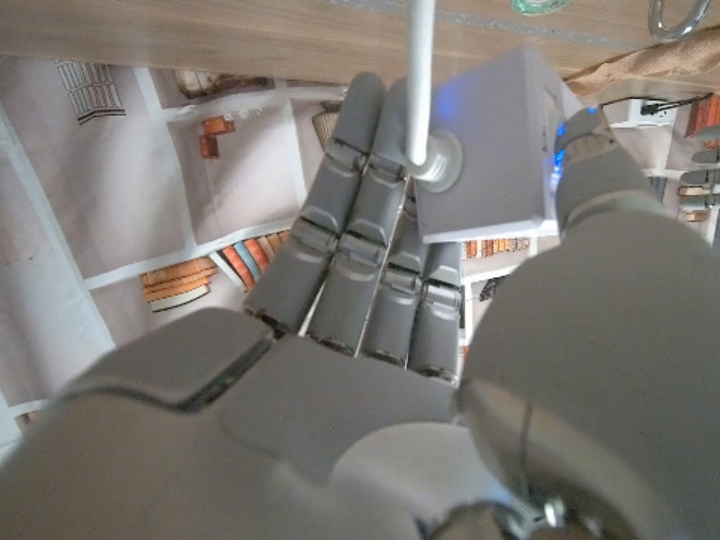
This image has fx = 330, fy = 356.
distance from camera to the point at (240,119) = 582mm
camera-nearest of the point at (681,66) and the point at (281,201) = The point at (681,66)
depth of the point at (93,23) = 411mm
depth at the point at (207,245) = 610mm
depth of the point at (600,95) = 642mm
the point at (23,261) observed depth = 575mm
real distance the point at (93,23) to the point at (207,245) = 286mm
